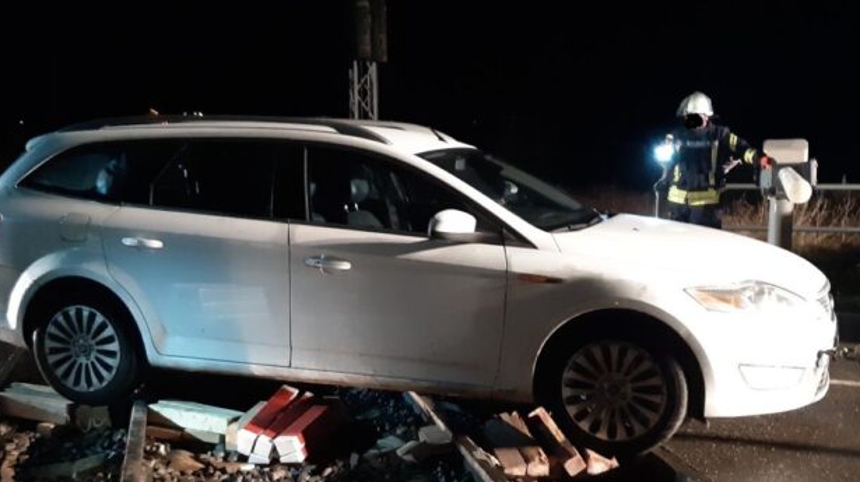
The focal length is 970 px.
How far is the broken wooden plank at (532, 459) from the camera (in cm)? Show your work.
Endpoints: (518, 448), (549, 475)
True span ≈ 20.3 cm
Apparent span = √((549 − 518)² + (475 − 448)²) = 41 px
Depth = focal length × true span ÷ apparent span = 970 × 20.3 ÷ 41 = 480.3 cm
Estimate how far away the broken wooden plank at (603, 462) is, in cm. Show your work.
Endpoints: (585, 462), (618, 462)
True span ≈ 16.5 cm
Apparent span = 618 − 585 = 33 px
Depth = focal length × true span ÷ apparent span = 970 × 16.5 ÷ 33 = 485.0 cm
